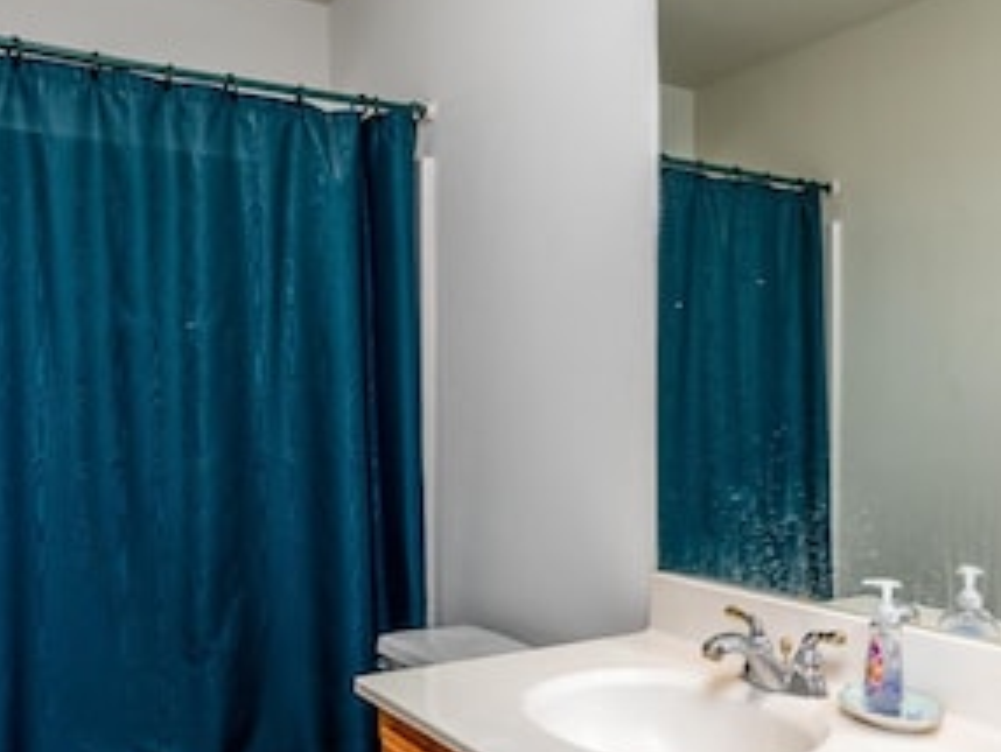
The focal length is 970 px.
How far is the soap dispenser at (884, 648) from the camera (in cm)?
121.2
